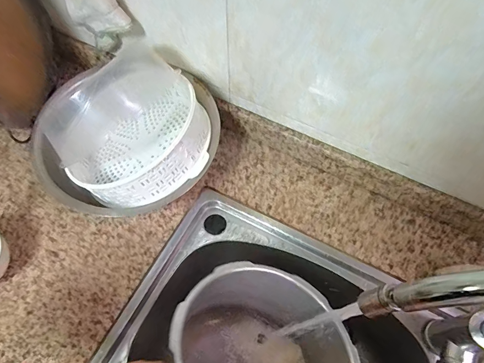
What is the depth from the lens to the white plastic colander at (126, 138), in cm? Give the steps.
Edge pixels: (180, 70), (63, 203)
Real span across the line of sight ≈ 28.2 cm
Apparent span = √((180 - 63)² + (203 - 70)²) = 177 px
Focal length ≈ 340 px
Depth = focal length · real span / apparent span = 340 · 28.2 / 177 = 54.2 cm
